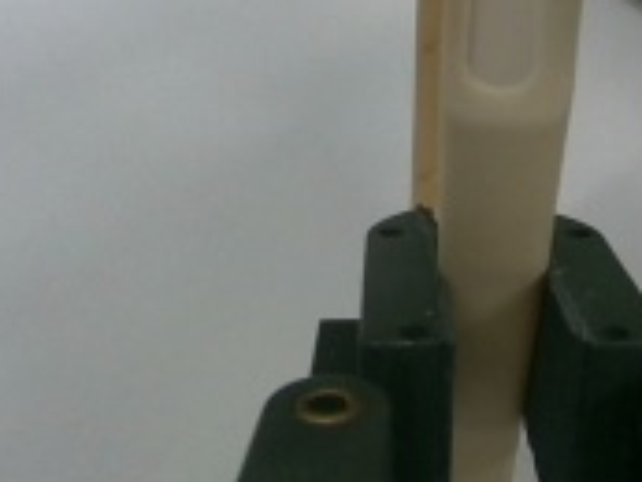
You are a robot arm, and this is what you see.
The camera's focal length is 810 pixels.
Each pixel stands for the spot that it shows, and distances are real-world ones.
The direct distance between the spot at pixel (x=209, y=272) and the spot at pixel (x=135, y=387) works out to 3.5 cm.
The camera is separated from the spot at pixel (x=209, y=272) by 20.9 cm.
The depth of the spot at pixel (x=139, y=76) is 24.9 cm.
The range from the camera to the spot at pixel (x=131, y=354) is 19.4 cm.
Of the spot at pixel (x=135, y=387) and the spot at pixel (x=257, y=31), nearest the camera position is the spot at pixel (x=135, y=387).
